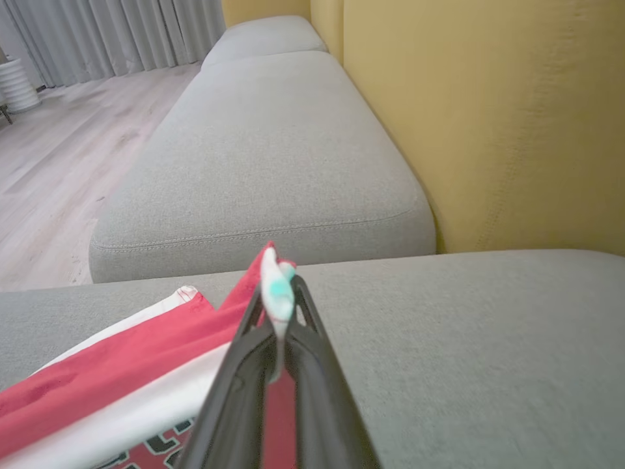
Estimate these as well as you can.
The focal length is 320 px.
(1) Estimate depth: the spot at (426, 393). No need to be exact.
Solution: The depth is 23cm.
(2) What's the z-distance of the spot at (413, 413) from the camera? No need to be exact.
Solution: The depth is 22cm.
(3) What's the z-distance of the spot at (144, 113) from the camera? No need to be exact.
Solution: Maybe 207cm.
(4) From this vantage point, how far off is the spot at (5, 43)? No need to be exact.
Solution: Looks like 252cm.
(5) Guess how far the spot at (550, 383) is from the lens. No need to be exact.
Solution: About 23cm from the camera.
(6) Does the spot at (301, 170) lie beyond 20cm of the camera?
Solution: yes
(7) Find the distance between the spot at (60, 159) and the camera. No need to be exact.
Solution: Its depth is about 160cm.
